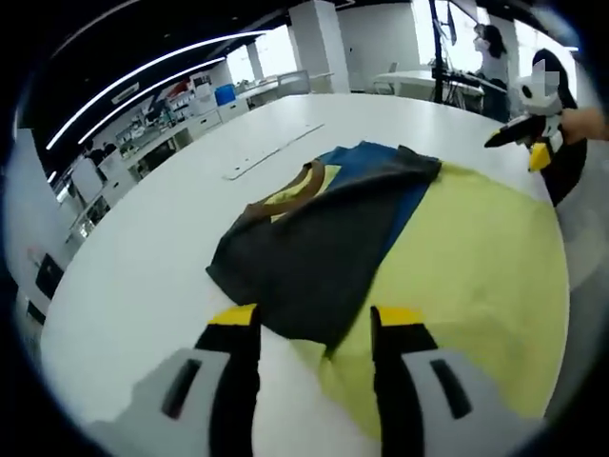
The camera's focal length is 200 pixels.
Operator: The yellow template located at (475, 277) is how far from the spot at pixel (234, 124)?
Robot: Around 92.6cm
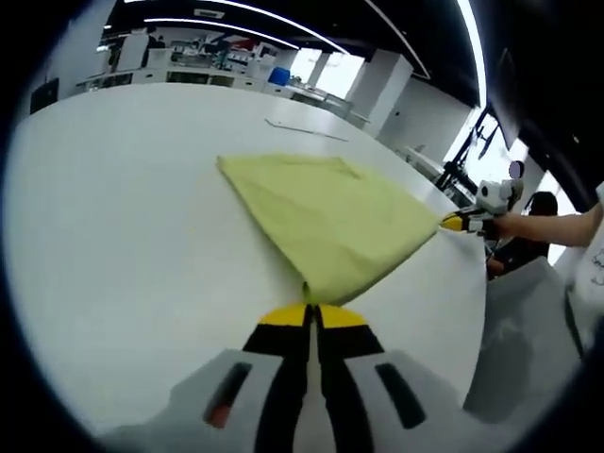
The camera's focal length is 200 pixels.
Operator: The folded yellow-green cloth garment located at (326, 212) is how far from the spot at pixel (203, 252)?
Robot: Around 13.5cm
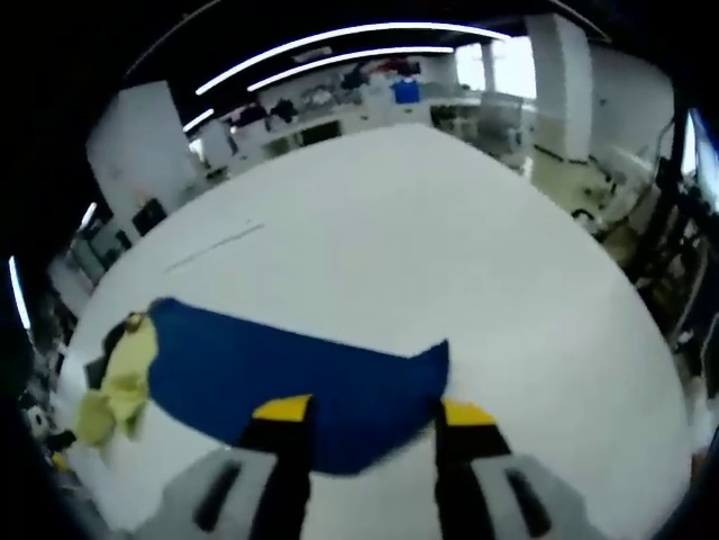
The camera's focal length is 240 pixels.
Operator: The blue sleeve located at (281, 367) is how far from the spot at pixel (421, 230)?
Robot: Around 19.9cm
